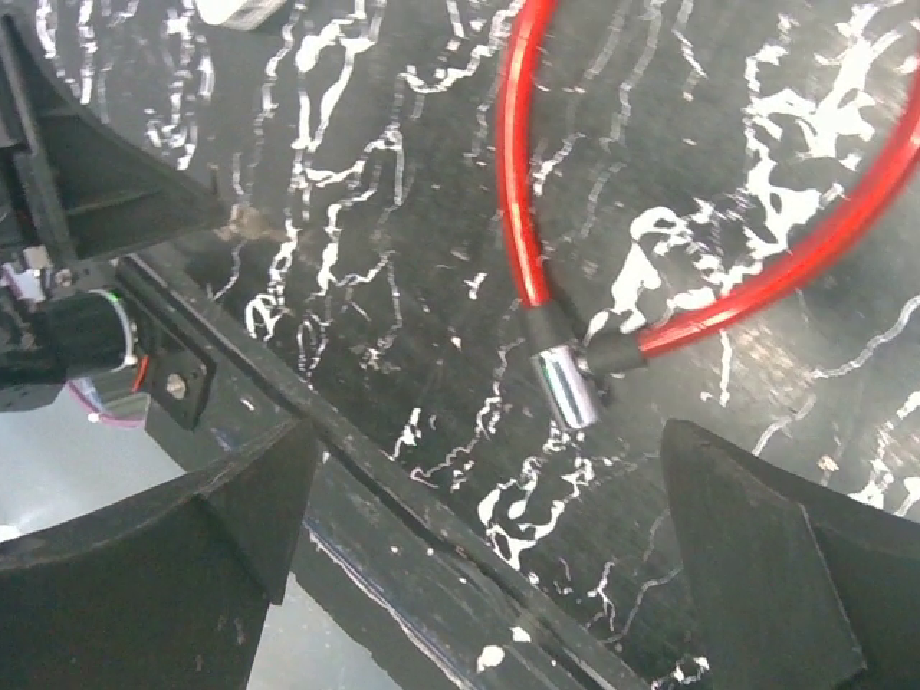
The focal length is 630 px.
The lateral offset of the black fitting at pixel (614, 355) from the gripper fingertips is six centimetres right.
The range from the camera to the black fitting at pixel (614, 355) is twenty-eight centimetres.
